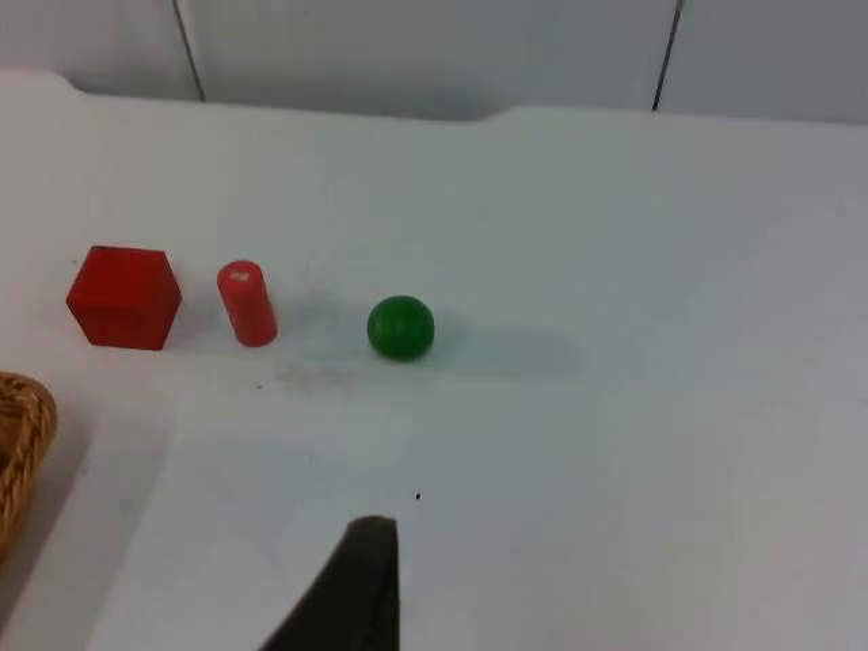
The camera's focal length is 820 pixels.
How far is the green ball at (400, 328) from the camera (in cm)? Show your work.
Real size ≈ 4.3 cm
Edge pixels: (368, 328), (434, 328)
Apparent size = 434 − 368 = 66 px
Distance = focal length × real size ÷ apparent size = 820 × 4.3 ÷ 66 = 53.4 cm
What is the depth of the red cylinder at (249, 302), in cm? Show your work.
Real size ≈ 2.7 cm
Edge pixels: (227, 309), (267, 298)
Apparent size = √((267 − 227)² + (309 − 298)²) = 41 px
Distance = focal length × real size ÷ apparent size = 820 × 2.7 ÷ 41 = 54.0 cm
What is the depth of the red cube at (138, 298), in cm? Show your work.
Real size ≈ 7.1 cm
Edge pixels: (70, 292), (179, 302)
Apparent size = √((179 − 70)² + (302 − 292)²) = 109 px
Distance = focal length × real size ÷ apparent size = 820 × 7.1 ÷ 109 = 53.4 cm
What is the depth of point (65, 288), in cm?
59.9
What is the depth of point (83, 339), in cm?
57.0
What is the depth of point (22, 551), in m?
0.479
